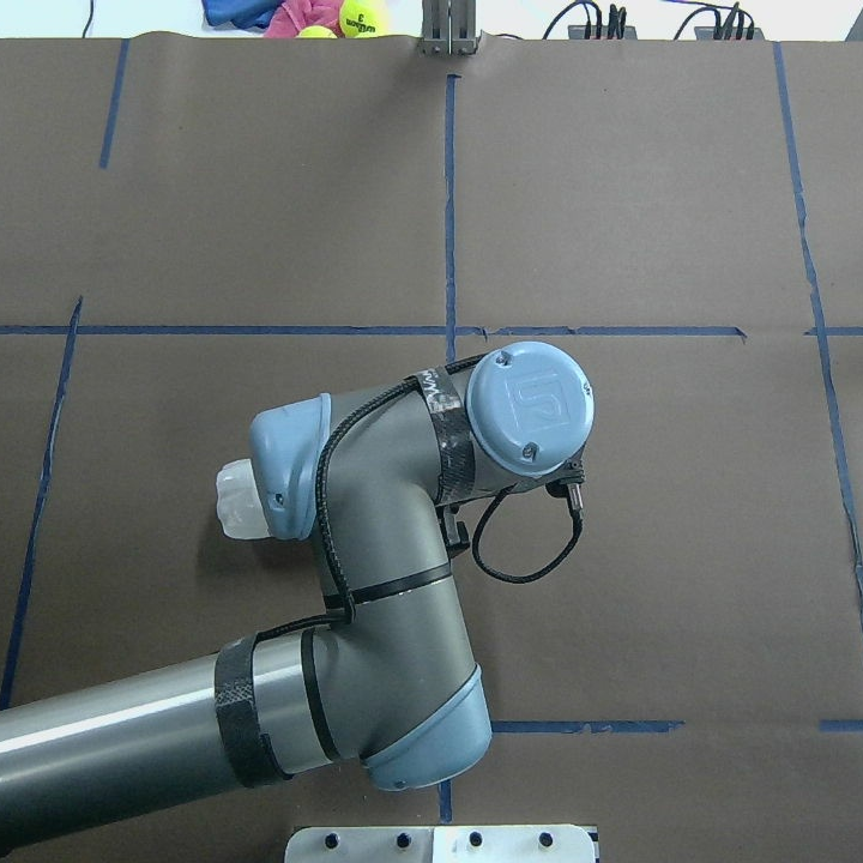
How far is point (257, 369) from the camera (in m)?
0.89
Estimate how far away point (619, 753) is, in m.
0.75
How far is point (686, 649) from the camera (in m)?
0.79
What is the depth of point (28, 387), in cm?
86.7
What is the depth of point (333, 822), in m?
0.72
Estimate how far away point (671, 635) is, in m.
0.79
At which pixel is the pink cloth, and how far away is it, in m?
(293, 16), 1.159 m
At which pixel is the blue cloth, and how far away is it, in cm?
(253, 14), 117.1 cm
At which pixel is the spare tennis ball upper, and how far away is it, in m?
(357, 18), 1.124 m
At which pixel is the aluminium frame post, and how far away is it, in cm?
(447, 26), 99.0 cm
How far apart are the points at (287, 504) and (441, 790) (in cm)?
40.7
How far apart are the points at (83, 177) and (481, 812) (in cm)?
80.6
